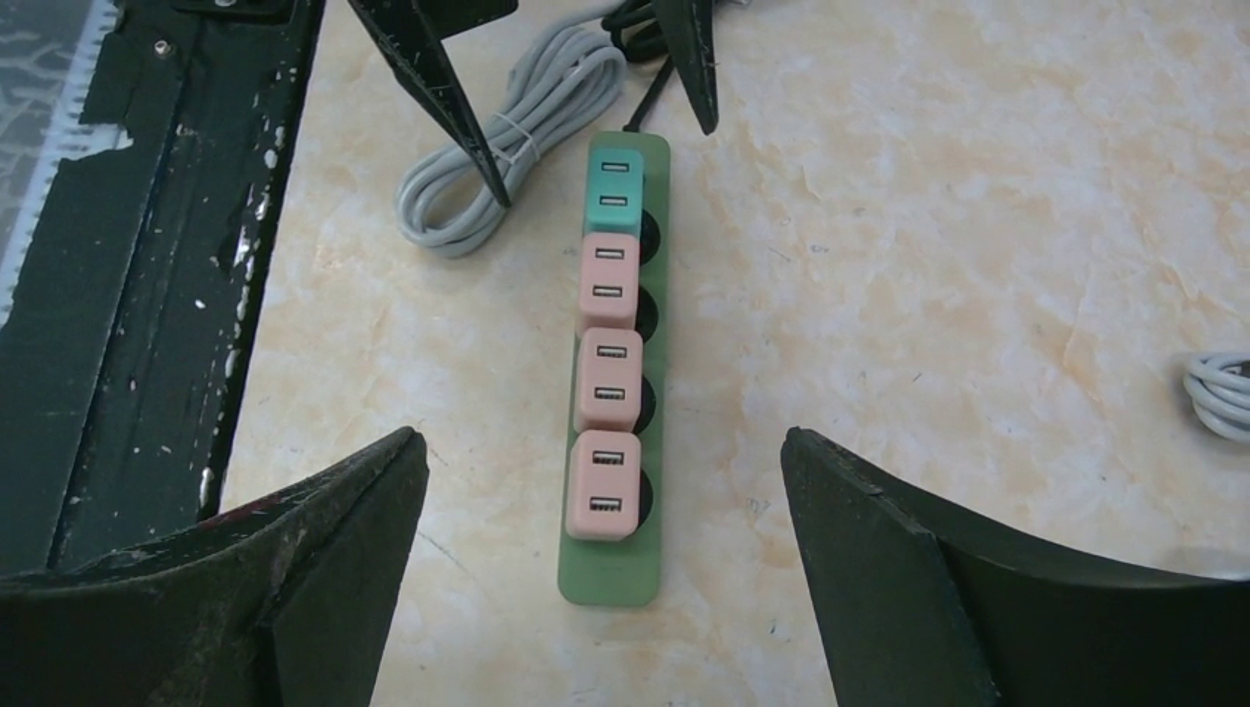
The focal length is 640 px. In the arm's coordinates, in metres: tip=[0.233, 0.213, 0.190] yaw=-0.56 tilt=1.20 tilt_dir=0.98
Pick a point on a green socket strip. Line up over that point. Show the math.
Green socket strip: pixel (609, 570)
Where the gripper would land: (590, 498)
Offset right in the picture ~ 0.011 m
Offset up in the picture ~ -0.026 m
Picture right, in the arm's axes = (cos(yaw), sin(yaw)) = (cos(-0.56), sin(-0.56)) = (0.847, -0.531)
Picture up, in the arm's axes = (-sin(yaw), cos(yaw)) = (0.531, 0.847)
Move = offset right * picture right + offset up * picture up = 0.011 * (0.847, -0.531) + (-0.026) * (0.531, 0.847) = (-0.004, -0.028) m
Target = tip + move = (0.233, 0.213) + (-0.004, -0.028) = (0.229, 0.185) m
Length of the move = sqrt((-0.004)**2 + (-0.028)**2) = 0.028 m
Lined up before moving (within 0.02 m)? 0.028 >= 0.02, so no
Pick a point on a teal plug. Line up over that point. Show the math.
Teal plug: pixel (613, 173)
Where the gripper would land: (590, 498)
Offset right in the picture ~ 0.008 m
Offset up in the picture ~ 0.145 m
Picture right, in the arm's axes = (cos(yaw), sin(yaw)) = (cos(-0.56), sin(-0.56)) = (0.847, -0.531)
Picture up, in the arm's axes = (-sin(yaw), cos(yaw)) = (0.531, 0.847)
Move = offset right * picture right + offset up * picture up = 0.008 * (0.847, -0.531) + 0.145 * (0.531, 0.847) = (0.084, 0.119) m
Target = tip + move = (0.233, 0.213) + (0.084, 0.119) = (0.317, 0.332) m
Length of the move = sqrt(0.084**2 + 0.119**2) = 0.146 m
Lined up before moving (within 0.02 m)? 0.146 >= 0.02, so no
